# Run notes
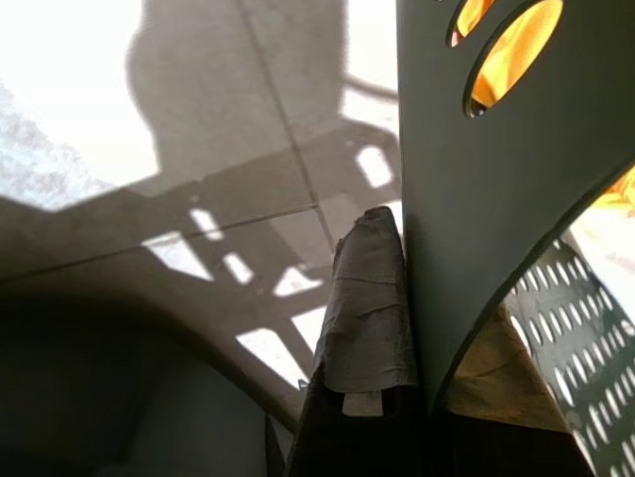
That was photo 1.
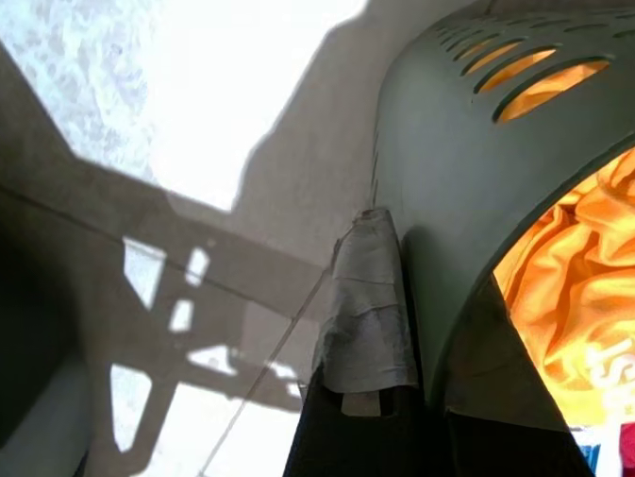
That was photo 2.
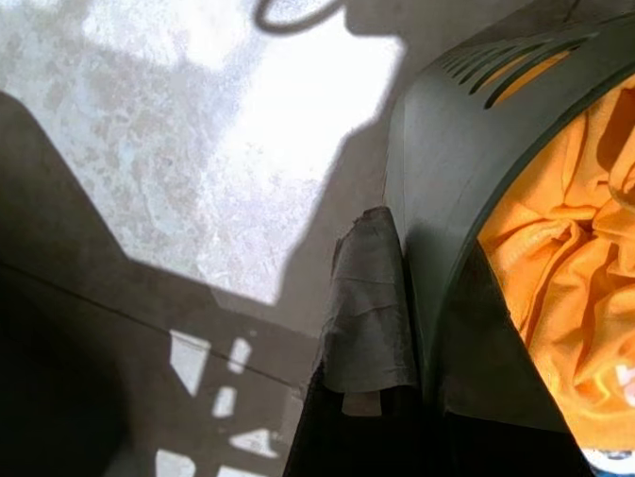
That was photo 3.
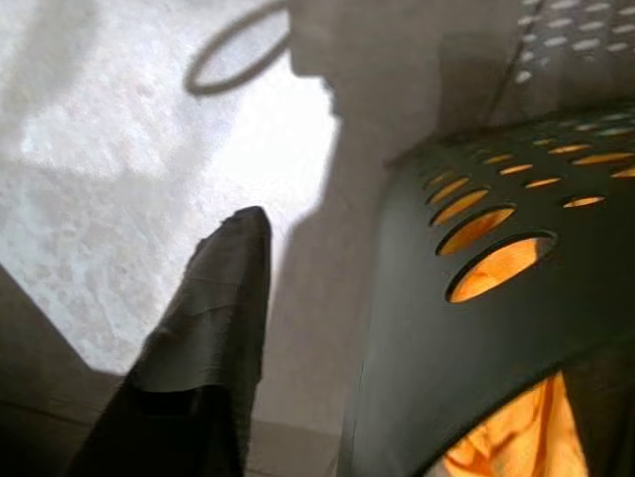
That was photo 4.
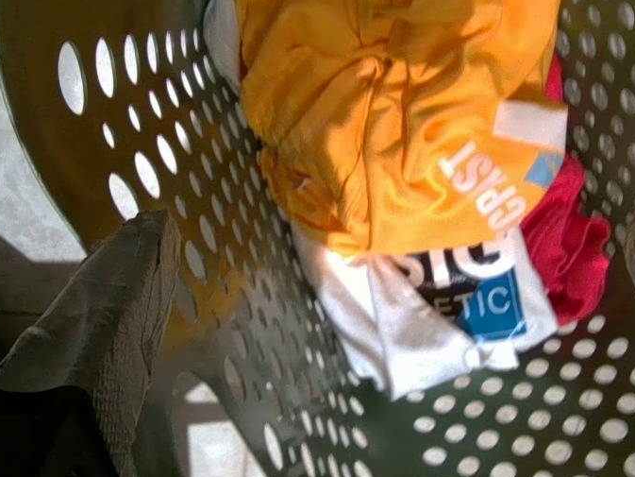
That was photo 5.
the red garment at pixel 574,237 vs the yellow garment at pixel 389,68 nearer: the yellow garment
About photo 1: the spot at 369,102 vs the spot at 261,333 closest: the spot at 369,102
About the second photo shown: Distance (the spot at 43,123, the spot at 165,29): 11.2 centimeters
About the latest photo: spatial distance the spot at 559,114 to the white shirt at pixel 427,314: 15.4 centimeters
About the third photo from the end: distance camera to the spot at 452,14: 37.2 centimeters
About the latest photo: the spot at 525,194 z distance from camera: 37.9 centimeters
